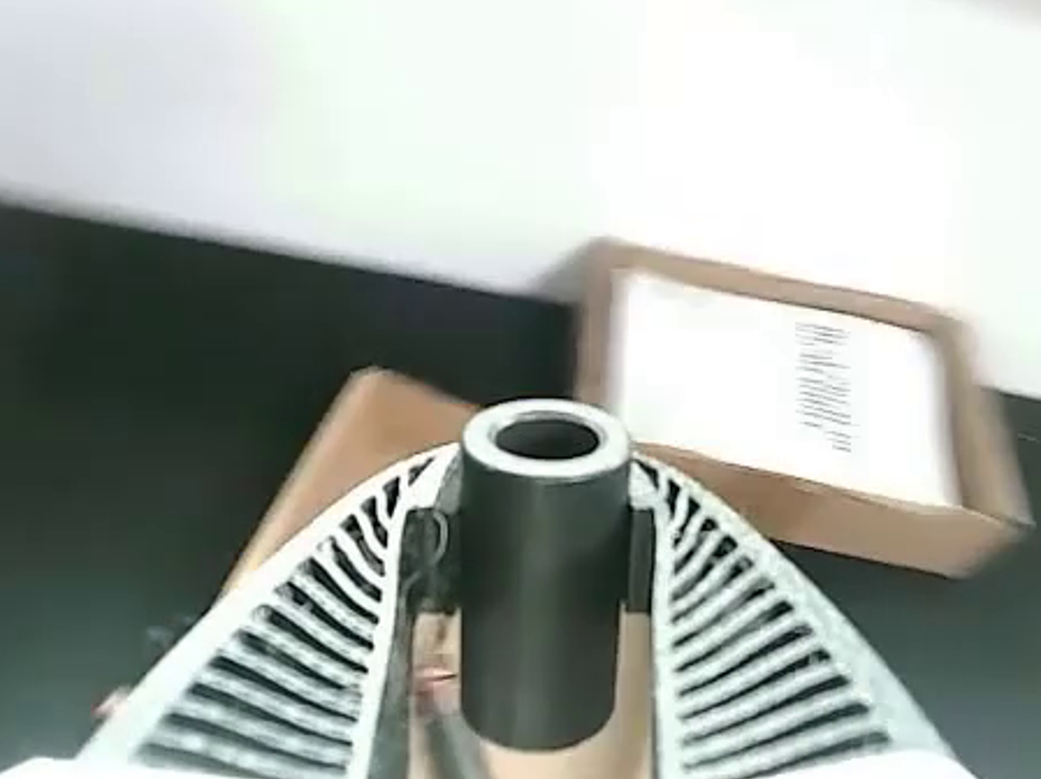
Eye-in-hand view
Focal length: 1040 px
The black sleeve at column 543, row 585 has a width of 0.020 m.
At full length, the black sleeve at column 543, row 585 measures close to 0.044 m.
The cardboard box at column 346, row 434 is at a depth of 0.422 m.
